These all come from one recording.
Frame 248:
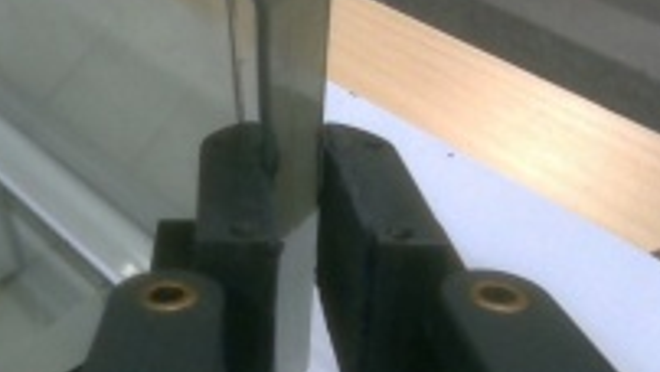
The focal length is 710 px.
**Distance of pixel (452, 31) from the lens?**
Close to 1.506 meters.

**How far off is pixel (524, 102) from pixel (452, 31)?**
Close to 1.196 meters.

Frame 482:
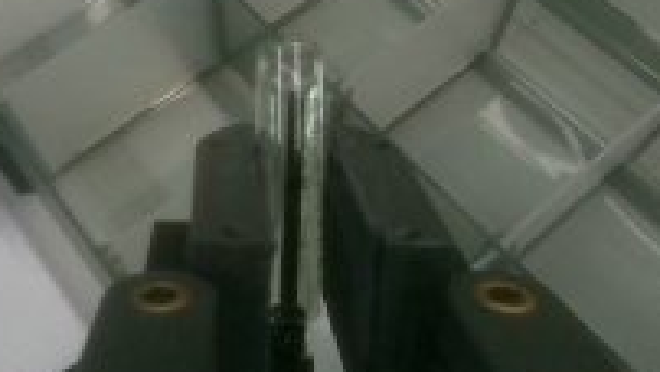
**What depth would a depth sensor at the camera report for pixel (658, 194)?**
Approximately 0.201 meters.

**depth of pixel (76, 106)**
Roughly 0.175 meters from the viewpoint.

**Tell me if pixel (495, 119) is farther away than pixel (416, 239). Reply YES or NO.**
YES

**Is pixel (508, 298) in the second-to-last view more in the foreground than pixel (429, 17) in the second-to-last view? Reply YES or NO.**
YES

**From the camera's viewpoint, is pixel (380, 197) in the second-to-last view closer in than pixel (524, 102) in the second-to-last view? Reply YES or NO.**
YES

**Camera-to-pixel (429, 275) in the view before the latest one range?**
0.079 meters.

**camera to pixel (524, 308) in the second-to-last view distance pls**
About 0.071 meters.

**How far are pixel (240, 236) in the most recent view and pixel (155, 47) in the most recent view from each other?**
The distance is about 0.121 meters.

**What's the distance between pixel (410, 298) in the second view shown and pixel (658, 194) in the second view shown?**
~0.146 meters

